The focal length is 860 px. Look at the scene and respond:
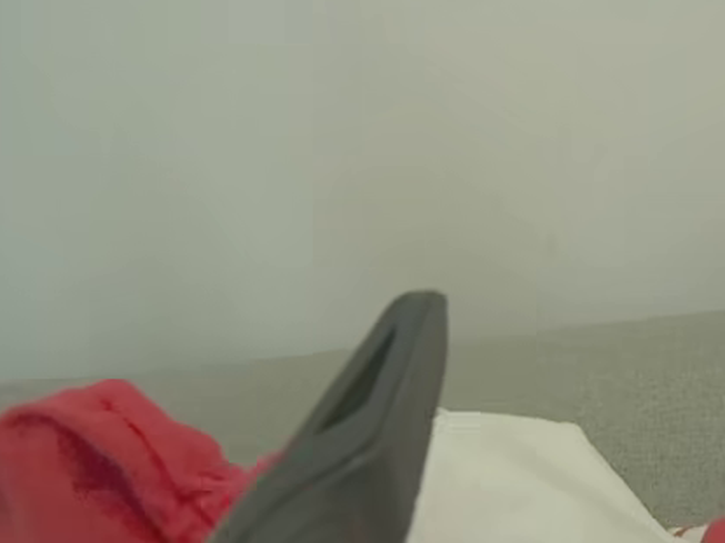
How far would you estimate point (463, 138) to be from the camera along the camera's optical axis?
60.8 cm

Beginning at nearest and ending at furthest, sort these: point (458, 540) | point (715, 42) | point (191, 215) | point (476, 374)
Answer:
point (458, 540) → point (476, 374) → point (715, 42) → point (191, 215)

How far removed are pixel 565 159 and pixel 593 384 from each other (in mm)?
231

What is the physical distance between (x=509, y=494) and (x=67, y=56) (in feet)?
1.814

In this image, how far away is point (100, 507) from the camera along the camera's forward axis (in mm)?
202

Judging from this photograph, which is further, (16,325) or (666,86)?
(16,325)

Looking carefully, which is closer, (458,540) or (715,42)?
(458,540)

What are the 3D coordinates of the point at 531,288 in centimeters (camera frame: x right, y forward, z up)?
(12.3, 63.2, -1.2)

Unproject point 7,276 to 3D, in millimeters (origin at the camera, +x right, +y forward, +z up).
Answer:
(-263, 791, -5)

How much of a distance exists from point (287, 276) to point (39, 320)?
8.64 inches

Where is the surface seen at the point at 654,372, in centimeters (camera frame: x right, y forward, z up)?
(13.6, 39.1, -4.8)

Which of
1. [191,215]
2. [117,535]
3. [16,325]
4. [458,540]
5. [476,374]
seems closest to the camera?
[117,535]

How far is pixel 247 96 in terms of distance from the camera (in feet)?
2.148

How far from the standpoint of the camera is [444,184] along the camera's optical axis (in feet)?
2.051

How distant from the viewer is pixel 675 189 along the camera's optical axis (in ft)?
1.850

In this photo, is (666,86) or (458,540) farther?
(666,86)

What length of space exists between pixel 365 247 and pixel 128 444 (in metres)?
0.469

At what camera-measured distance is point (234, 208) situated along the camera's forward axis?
0.693 meters

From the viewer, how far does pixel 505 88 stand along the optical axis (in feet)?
1.913

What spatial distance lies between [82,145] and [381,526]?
66.7 centimetres

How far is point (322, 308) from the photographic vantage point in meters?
0.700

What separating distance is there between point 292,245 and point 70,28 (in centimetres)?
20.5

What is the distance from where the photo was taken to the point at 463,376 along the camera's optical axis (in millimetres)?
444
